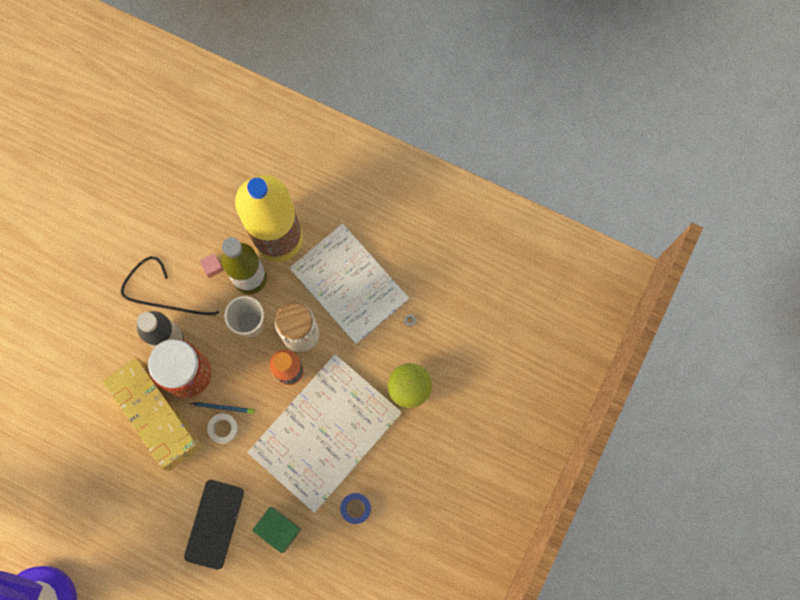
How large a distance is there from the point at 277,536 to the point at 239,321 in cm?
38.5

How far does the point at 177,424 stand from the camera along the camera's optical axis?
6.151 ft

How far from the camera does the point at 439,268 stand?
200.2 centimetres

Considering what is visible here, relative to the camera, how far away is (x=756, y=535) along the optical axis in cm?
281.0

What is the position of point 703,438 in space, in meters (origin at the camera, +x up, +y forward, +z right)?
(-0.354, 2.858, 0.775)

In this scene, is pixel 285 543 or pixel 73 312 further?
pixel 73 312

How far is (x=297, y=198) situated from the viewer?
6.653ft

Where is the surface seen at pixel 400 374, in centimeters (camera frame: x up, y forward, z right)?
(-12.6, 189.8, 0.1)

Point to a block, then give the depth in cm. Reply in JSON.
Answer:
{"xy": [276, 529], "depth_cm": 184.9}

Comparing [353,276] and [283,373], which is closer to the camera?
[283,373]

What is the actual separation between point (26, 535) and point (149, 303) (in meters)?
0.446

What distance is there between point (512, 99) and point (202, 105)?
3.934 ft

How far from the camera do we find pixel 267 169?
203.9cm

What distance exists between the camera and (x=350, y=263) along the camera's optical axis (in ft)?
6.536

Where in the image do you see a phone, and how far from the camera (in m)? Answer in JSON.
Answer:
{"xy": [214, 524], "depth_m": 1.904}

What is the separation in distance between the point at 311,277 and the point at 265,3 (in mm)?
1372

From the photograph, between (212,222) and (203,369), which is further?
(212,222)

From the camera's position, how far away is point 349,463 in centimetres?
192.1

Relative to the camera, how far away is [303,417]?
6.355 ft
